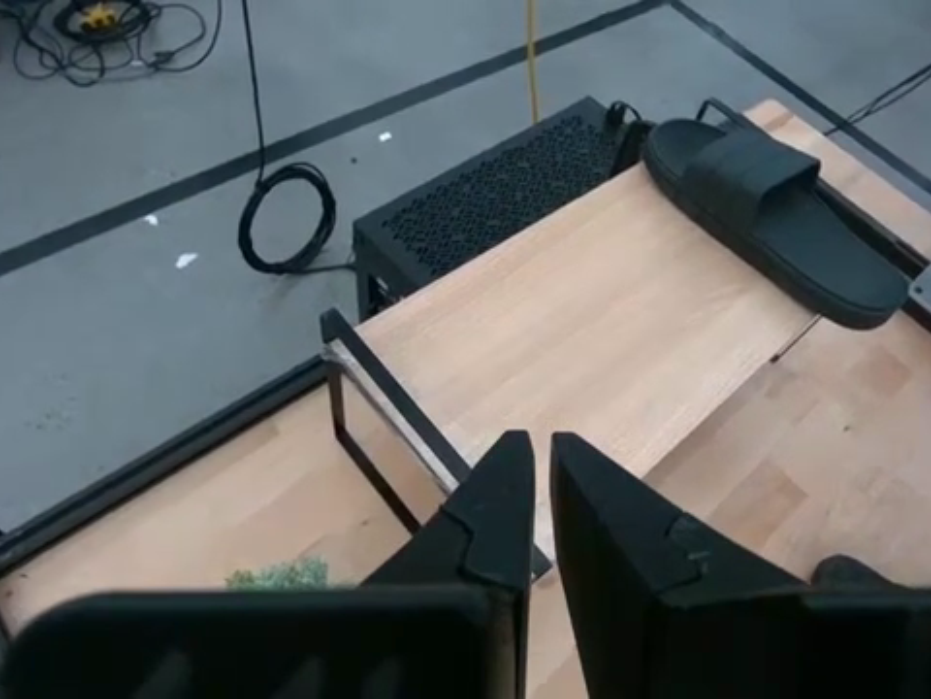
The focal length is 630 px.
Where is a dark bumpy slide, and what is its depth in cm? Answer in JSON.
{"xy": [738, 177], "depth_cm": 47.8}
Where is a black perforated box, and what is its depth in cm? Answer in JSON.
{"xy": [505, 191], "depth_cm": 110.9}
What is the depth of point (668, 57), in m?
2.470
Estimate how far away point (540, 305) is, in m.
0.453
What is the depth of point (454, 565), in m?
0.062
